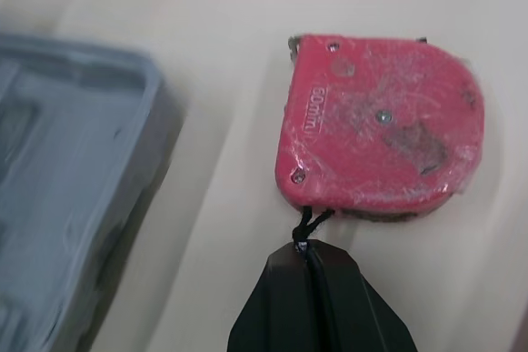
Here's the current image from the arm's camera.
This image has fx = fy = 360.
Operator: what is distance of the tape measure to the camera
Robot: Around 99mm.
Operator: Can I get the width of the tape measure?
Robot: 55mm wide.
